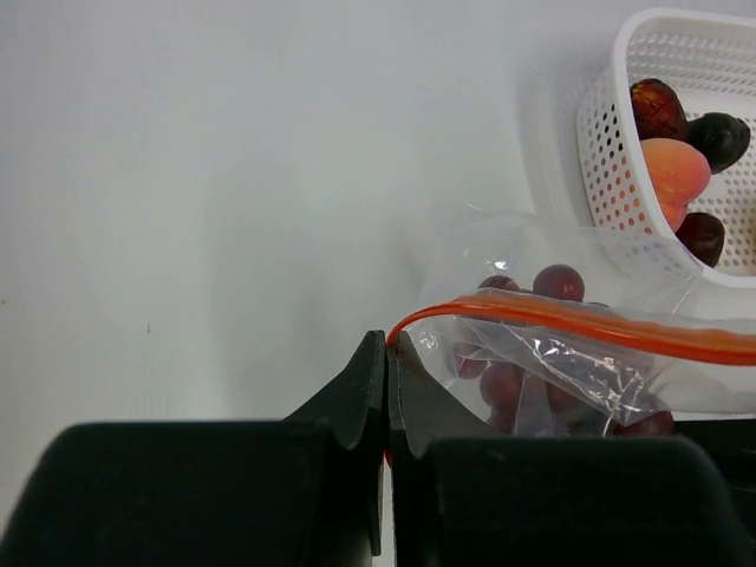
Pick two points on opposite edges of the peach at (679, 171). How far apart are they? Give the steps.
Actual size ≈ 5.2 cm
Opposite edges: (670, 139), (689, 203)
Size in the image = √((689 − 670)² + (203 − 139)²) = 67 px
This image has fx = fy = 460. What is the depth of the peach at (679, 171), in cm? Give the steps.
Distance from the camera = focal length × actual size / size in the image = 460 × 5.2 / 67 = 35.7 cm
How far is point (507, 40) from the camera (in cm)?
44.0
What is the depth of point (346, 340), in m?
0.331
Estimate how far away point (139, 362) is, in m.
0.294
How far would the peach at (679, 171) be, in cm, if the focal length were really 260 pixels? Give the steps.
Distance from the camera = focal length × actual size / size in the image = 260 × 5.2 / 67 = 20.2 cm
